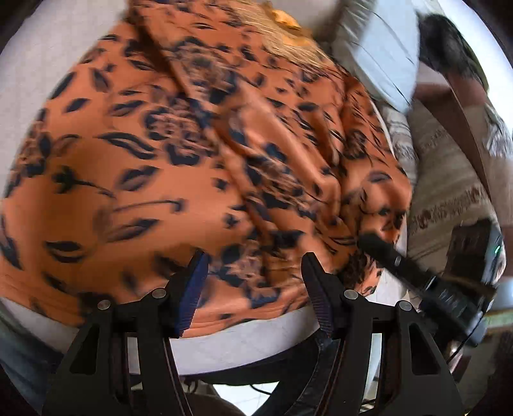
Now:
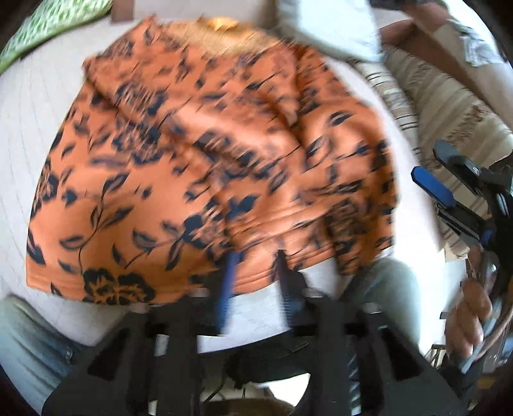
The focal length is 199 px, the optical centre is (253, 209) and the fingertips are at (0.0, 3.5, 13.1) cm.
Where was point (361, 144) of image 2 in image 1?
[384, 206]
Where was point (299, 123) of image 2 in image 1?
[341, 166]
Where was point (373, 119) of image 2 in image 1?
[406, 189]
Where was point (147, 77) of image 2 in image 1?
[205, 45]
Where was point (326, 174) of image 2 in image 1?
[353, 227]
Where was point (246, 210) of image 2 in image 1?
[286, 249]
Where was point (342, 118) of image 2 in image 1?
[383, 178]
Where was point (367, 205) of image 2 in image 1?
[370, 260]
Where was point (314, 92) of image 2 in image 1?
[363, 139]
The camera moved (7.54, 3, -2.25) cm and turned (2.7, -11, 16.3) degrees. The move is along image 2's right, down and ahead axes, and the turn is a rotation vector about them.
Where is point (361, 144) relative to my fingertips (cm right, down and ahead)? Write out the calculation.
Same point in image 1: (384, 206)
Lens distortion: too large to triangulate
Depth: about 20.5 cm
Right of the camera: about 13.0 cm
Down from the camera: about -7.8 cm
Offset = (right, down, depth) - fingertips = (13.0, -7.8, 20.5) - (0.0, 3.5, 13.1) = (13.0, -11.3, 7.4) cm
Between the fingers? no
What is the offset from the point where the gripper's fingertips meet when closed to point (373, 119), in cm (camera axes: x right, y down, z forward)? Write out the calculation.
Same point in image 1: (406, 189)
Lens distortion: too large to triangulate
Depth: about 19.2 cm
Right of the camera: about 14.6 cm
Down from the camera: about -11.0 cm
Offset = (right, down, depth) - fingertips = (14.6, -11.0, 19.2) - (0.0, 3.5, 13.1) = (14.6, -14.5, 6.1) cm
Between the fingers? no
